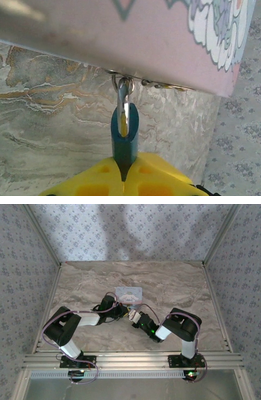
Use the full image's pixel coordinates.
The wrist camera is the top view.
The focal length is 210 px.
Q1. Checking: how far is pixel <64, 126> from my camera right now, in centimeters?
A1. 12.3 centimeters

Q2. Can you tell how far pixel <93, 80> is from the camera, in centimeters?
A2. 13.6 centimeters

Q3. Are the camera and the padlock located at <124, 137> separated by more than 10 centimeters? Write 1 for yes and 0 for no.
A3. 0

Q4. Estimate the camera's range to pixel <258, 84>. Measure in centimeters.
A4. 62.0 centimeters

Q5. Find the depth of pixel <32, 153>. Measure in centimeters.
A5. 10.8 centimeters

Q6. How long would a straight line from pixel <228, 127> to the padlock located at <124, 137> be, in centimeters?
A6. 65.4 centimeters

